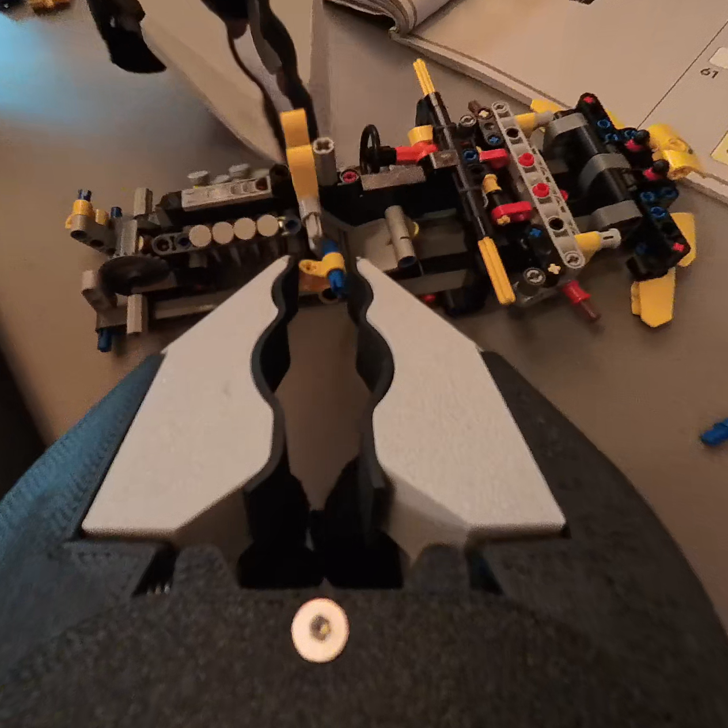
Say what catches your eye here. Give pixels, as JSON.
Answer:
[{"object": "steering wheel", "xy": [370, 141]}]

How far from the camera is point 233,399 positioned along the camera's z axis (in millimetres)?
83

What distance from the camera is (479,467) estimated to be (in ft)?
0.248

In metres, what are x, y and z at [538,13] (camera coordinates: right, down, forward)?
(0.098, -0.200, 0.250)

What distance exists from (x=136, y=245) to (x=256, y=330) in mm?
101

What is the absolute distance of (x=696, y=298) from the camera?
0.631 ft

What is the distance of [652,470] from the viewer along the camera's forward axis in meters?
0.170

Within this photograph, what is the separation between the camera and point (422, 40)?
9.61 inches

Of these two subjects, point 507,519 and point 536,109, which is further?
point 536,109

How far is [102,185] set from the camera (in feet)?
0.691

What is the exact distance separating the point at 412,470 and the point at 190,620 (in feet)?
0.118

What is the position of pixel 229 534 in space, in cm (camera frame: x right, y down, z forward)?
(-2.1, 2.5, 7.1)

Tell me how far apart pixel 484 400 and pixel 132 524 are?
2.37 inches

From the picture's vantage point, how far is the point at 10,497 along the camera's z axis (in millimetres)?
66

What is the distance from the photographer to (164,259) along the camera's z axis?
0.544 feet

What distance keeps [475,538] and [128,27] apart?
191 millimetres
